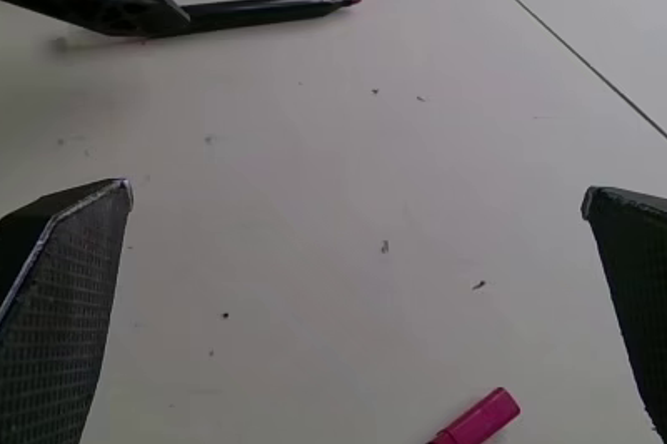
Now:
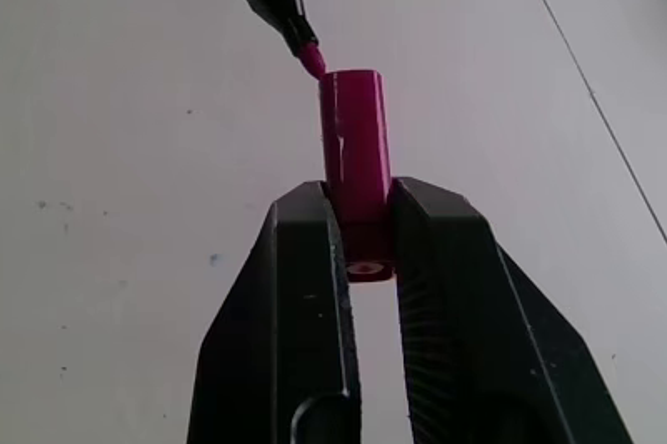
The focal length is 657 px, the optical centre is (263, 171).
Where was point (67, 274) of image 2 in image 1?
hidden
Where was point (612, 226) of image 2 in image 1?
[505, 29]
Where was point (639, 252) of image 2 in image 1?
[531, 41]
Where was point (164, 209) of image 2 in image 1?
[160, 124]
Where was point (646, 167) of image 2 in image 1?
out of view
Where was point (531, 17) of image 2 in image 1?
out of view
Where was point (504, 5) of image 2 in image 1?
out of view
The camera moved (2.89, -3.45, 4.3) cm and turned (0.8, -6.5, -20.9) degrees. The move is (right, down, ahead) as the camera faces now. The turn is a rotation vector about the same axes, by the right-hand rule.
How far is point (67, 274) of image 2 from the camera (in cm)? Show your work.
Same point in image 1: hidden, so can't triangulate
Estimated depth ≈ 19.4 cm
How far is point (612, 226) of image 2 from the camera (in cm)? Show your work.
Same point in image 1: (505, 29)
Lens distortion: small
Without the rotation = (505, 29) rotated by (-0.8, 6.5, 20.9) degrees = (627, 145)
Disparity in y = 145 − 226 = -81 px
Pixels from centre = 145 − 171 = -26 px
Depth = (focal length × move down − pixels from centre × move ahead) / disparity = (657 × (-3.45) − (-26) × 4.3) / (-81) = (-2266.65 − (-111.8)) / (-81) = -2154.85 / (-81) = 26.6 cm
